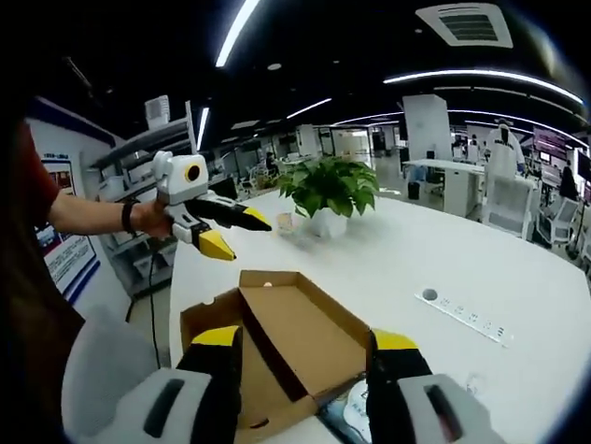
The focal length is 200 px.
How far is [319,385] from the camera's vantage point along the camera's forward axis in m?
0.183

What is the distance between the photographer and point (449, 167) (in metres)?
2.153

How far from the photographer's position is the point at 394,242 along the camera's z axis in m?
0.622

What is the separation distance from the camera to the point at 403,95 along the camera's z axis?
13.142 feet

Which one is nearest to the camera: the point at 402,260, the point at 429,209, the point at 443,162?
the point at 402,260

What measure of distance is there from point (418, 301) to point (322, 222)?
0.440m

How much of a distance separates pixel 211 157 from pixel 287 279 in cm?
625.9

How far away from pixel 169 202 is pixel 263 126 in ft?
21.551

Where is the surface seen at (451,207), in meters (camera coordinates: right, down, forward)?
(2.384, -0.291, 2.338)

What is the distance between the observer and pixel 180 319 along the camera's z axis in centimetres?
32.5

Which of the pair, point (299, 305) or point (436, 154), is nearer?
point (299, 305)

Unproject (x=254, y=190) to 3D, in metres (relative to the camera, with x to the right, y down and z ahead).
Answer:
(-1.059, -0.827, 4.983)

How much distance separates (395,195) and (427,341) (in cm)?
400.7

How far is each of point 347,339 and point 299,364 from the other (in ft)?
0.412

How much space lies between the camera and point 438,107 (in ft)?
11.201

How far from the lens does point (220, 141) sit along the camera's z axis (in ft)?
18.591

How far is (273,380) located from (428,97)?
5867 millimetres

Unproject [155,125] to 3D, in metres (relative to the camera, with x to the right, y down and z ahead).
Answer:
(-1.622, -1.155, 1.657)

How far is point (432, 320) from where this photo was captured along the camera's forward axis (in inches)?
11.74

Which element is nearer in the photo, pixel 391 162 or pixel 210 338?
pixel 210 338

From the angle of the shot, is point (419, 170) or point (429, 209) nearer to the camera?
point (429, 209)

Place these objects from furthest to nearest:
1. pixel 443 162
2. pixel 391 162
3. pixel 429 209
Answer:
pixel 391 162 → pixel 443 162 → pixel 429 209

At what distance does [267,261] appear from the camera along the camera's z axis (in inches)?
26.39
